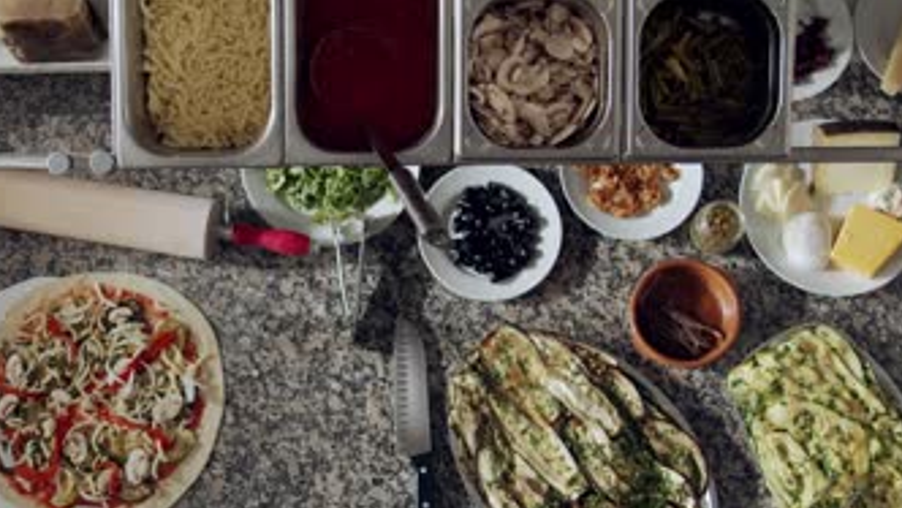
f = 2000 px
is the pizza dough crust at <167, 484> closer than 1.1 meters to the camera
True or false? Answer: False.
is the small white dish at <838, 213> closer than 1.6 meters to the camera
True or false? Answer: False.
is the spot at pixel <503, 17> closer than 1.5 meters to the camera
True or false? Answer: False.
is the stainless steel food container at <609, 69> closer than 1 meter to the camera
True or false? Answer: False.
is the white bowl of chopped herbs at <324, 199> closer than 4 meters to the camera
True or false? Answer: True.
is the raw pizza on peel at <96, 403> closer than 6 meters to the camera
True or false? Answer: True.
